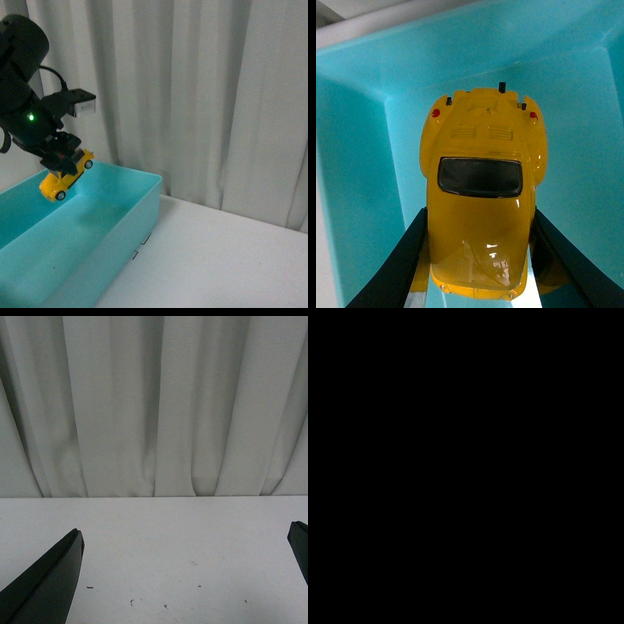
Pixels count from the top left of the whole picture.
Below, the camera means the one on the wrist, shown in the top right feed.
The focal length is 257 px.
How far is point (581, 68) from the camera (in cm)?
23.5
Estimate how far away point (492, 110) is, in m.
0.09
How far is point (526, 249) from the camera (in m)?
0.08
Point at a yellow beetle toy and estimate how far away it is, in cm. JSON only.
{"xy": [480, 193], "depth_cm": 7.7}
